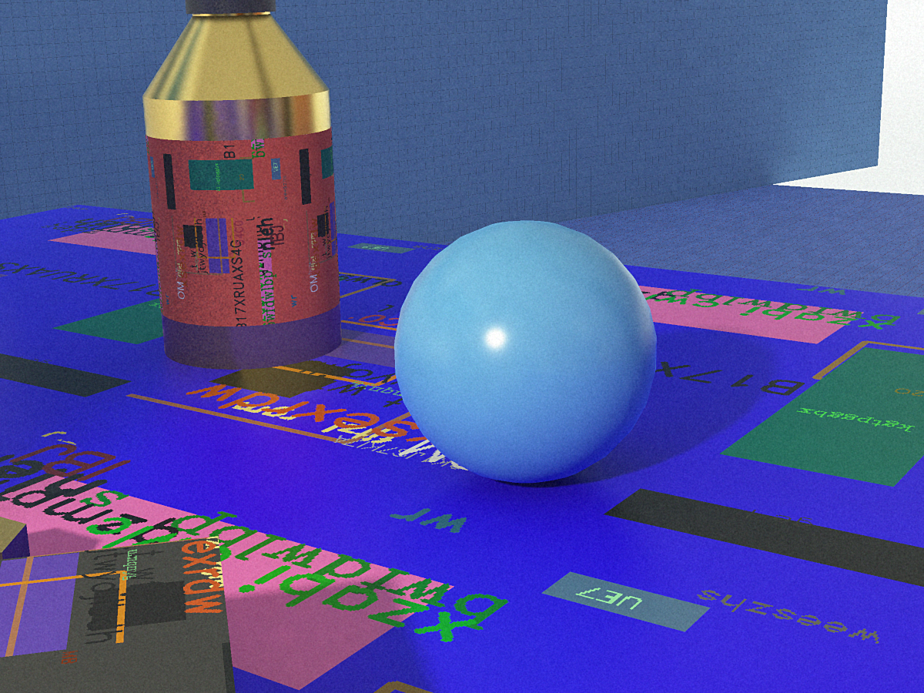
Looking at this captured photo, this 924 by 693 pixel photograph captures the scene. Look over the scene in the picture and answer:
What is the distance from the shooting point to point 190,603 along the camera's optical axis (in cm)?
21.2

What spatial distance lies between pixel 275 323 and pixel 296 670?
0.209 m

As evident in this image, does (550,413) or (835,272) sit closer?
(550,413)

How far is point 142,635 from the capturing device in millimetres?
202

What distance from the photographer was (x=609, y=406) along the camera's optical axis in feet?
1.041

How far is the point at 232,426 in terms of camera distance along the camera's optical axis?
15.51 inches

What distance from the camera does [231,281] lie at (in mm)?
443

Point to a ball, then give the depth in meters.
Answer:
(525, 351), 0.308 meters

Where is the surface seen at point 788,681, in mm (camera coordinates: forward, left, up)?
(246, -60, -62)

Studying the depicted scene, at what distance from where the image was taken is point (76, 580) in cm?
22.1

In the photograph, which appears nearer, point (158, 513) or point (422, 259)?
point (158, 513)

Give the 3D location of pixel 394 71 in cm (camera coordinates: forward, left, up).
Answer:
(375.3, 18.9, 77.0)

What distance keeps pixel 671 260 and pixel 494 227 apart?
3.385 meters

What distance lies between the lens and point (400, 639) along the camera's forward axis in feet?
0.870

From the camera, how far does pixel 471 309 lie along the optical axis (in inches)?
12.31

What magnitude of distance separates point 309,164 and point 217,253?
4.2cm

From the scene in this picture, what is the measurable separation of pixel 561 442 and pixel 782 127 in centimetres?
475.9

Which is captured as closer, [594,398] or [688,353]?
[594,398]
